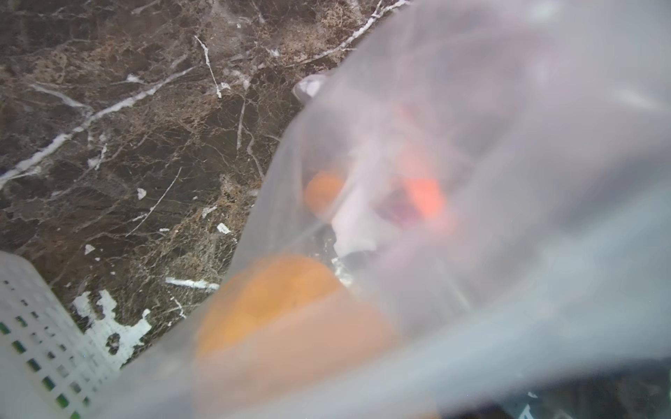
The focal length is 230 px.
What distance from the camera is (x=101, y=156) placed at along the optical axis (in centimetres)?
18.7

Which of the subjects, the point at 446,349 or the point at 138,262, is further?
the point at 446,349

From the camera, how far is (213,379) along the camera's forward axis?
2.76 inches

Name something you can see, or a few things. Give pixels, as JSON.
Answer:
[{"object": "orange round", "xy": [276, 301]}]

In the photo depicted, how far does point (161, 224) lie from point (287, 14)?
0.228 m

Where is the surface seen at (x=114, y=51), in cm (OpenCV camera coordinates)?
(-17.6, -12.2, 19.4)

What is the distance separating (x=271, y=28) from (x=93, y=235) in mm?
234

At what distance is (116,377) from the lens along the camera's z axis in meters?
0.182

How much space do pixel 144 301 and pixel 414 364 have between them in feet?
0.861

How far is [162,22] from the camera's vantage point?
20.6 cm

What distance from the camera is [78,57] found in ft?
0.611

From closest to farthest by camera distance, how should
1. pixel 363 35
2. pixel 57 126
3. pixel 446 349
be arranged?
pixel 57 126 < pixel 446 349 < pixel 363 35

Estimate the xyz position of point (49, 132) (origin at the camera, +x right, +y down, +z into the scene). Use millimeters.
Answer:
(-210, -54, 178)

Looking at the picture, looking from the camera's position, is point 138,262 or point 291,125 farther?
point 291,125

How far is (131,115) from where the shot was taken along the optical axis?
0.195 m

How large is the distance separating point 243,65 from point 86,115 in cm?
13.1

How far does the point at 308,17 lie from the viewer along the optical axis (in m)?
0.250

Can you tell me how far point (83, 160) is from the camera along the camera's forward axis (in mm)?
183
